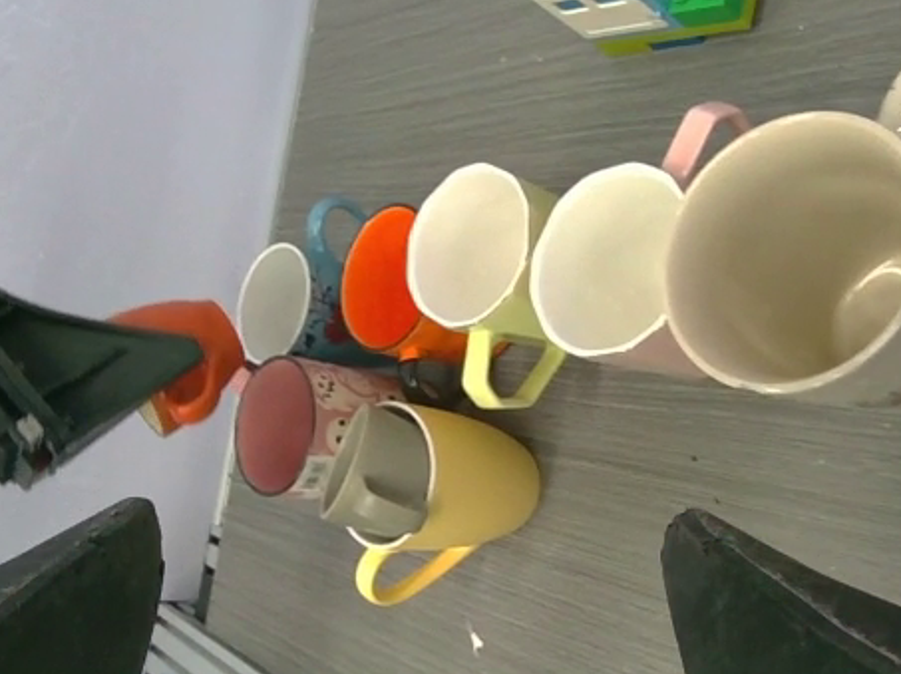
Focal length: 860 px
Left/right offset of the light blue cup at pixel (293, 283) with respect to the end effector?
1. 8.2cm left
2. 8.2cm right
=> 1
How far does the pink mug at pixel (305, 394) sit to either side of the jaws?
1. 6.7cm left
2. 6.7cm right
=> 1
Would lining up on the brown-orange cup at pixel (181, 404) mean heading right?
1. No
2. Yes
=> 1
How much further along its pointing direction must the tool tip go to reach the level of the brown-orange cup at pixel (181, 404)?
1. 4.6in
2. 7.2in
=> 2
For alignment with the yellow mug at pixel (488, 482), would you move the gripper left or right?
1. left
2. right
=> 2
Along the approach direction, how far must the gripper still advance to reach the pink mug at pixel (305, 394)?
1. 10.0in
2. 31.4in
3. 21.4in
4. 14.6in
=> 1
